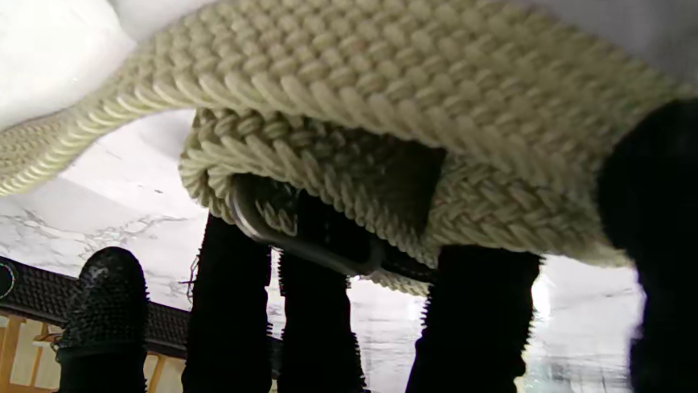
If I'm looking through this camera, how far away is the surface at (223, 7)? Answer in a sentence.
From the lens, the surface at (223, 7) is about 8.8 cm away.
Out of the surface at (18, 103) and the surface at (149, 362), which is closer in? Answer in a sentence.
Of the surface at (18, 103) and the surface at (149, 362), nearest the camera position is the surface at (18, 103).
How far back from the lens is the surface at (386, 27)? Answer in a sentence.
The distance between the lens and the surface at (386, 27) is 7.8 cm.
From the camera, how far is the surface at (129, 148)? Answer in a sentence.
The z-distance from the camera to the surface at (129, 148) is 14.5 cm.
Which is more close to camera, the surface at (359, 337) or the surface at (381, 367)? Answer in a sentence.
In the comparison between the surface at (359, 337) and the surface at (381, 367), the closer to the camera is the surface at (359, 337).
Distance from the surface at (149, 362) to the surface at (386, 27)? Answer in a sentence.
The surface at (386, 27) and the surface at (149, 362) are 83.1 cm apart.
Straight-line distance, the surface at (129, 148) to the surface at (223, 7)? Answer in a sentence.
The real-world distance between the surface at (129, 148) and the surface at (223, 7) is approximately 7.9 cm.
